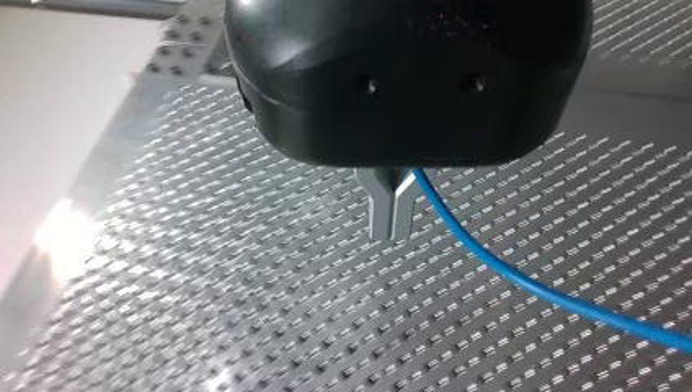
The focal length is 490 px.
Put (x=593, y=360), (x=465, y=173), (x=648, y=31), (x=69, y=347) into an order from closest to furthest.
(x=593, y=360)
(x=69, y=347)
(x=465, y=173)
(x=648, y=31)

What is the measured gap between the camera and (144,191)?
488mm

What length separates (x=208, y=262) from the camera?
1.441ft

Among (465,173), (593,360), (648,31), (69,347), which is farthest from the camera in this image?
(648,31)

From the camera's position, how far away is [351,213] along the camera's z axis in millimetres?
455

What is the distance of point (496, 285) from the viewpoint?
15.97 inches

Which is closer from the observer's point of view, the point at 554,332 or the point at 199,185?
the point at 554,332

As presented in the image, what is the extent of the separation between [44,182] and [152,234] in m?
0.158

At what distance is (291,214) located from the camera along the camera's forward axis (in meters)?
0.460

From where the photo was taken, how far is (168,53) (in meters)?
0.599

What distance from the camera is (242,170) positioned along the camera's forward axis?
493 mm

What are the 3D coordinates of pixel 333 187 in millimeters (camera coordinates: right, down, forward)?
(-17, -24, 475)

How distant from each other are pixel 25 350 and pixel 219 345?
164 mm

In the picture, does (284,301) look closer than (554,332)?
No

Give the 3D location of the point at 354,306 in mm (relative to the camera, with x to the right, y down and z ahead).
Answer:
(3, 78, 406)

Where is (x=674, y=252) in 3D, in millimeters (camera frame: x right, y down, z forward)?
(266, 34, 409)

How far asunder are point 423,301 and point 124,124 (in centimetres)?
37.3

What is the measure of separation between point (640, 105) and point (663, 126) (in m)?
0.032

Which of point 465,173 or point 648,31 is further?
point 648,31

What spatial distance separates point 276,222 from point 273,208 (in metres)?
0.017

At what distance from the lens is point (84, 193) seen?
494mm

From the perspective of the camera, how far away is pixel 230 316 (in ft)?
1.345

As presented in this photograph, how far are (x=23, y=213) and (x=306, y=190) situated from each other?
0.287 metres
